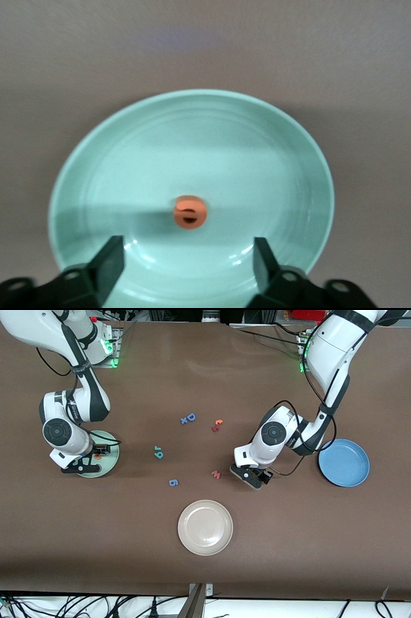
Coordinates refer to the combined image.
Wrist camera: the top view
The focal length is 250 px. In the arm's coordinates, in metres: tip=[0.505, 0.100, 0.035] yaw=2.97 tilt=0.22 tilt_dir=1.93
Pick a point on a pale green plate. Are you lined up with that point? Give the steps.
Pale green plate: pixel (193, 142)
Going straight down, the gripper lands at: (188, 223)
Gap right in the picture: about 0.005 m
Gap up in the picture: about 0.063 m
Picture right, in the arm's axes = (cos(yaw), sin(yaw)) = (cos(2.97), sin(2.97)) = (-0.985, 0.171)
Picture up, in the arm's axes = (-sin(yaw), cos(yaw)) = (-0.171, -0.985)
Move = gap right * picture right + gap up * picture up = 0.005 * (-0.985, 0.171) + 0.063 * (-0.171, -0.985) = (-0.016, -0.061) m
Goal = tip + move = (0.505, 0.100) + (-0.016, -0.061) = (0.489, 0.039) m
Distance to move = sqrt((-0.016)^2 + (-0.061)^2) = 0.063 m
Lined up (within 0.02 m)? 0.063 >= 0.02, so no
